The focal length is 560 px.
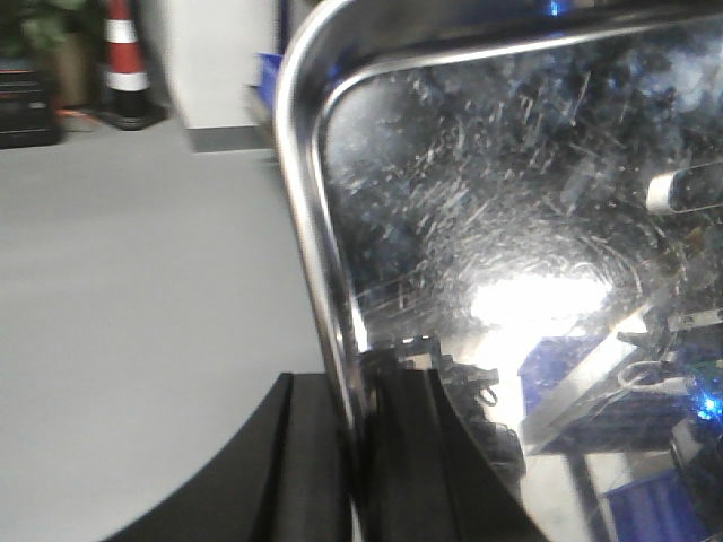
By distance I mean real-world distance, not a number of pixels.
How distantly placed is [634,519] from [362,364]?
0.278 ft

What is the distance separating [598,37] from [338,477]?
14.8 centimetres

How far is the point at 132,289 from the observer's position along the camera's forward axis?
164.7cm

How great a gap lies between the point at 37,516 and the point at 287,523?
4.205 feet

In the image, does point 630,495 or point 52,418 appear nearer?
point 630,495

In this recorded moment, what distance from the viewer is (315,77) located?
14.8 centimetres

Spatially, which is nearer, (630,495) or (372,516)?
(372,516)

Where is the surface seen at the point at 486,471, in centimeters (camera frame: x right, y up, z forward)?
(2.1, -3.4, 8.6)

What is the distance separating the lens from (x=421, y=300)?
139 mm

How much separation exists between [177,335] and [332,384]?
4.645 ft

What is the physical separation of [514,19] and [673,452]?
13.2 cm

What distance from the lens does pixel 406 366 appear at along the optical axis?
0.151 m

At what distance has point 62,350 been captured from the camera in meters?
1.450

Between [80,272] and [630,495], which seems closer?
[630,495]

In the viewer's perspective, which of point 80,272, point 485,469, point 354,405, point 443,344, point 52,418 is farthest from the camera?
point 80,272

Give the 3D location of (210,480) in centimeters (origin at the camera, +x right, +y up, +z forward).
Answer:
(-2.0, -3.4, 8.1)

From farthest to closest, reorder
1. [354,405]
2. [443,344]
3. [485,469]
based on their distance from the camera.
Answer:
1. [443,344]
2. [354,405]
3. [485,469]

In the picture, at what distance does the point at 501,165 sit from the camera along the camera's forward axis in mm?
141

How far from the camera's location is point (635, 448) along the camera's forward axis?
0.155 metres

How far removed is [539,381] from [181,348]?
4.540ft

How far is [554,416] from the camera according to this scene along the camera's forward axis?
14.8 cm

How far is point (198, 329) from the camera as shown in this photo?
149.3 centimetres

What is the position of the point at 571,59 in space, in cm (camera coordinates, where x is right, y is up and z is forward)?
(6.6, 5.5, 16.7)
